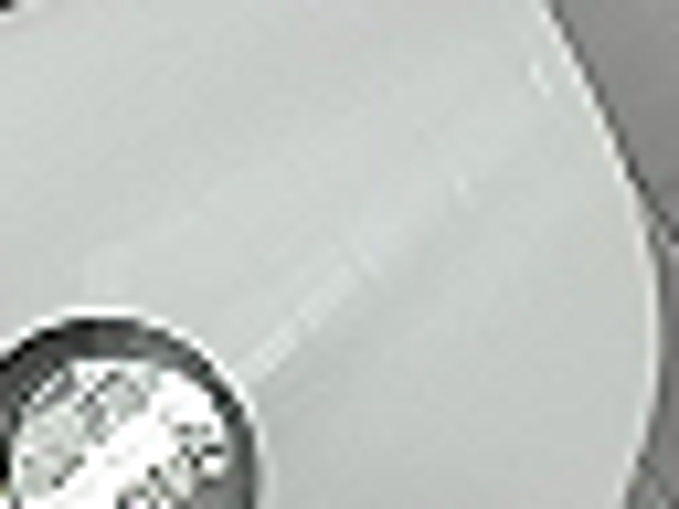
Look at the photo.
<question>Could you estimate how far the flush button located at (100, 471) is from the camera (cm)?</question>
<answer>17</answer>
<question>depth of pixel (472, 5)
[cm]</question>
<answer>30</answer>
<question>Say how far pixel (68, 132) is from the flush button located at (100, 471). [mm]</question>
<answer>72</answer>
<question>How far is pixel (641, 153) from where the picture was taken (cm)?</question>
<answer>37</answer>
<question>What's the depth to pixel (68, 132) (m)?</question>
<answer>0.20</answer>
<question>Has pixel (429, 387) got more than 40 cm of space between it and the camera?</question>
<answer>No.</answer>
